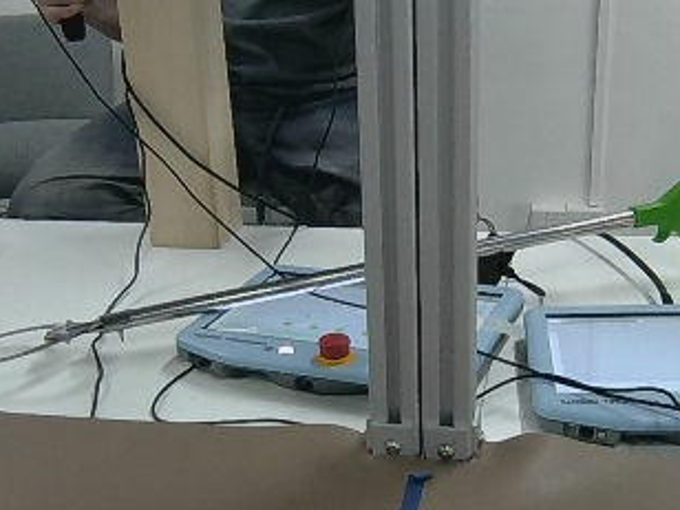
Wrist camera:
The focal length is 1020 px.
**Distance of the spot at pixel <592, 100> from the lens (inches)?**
94.9 in

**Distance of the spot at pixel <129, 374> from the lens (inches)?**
38.7 in

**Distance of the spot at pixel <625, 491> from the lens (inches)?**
22.6 in

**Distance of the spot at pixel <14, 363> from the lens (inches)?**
40.0 in

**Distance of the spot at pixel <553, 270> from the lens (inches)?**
45.9 in

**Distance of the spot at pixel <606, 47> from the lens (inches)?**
93.0 in

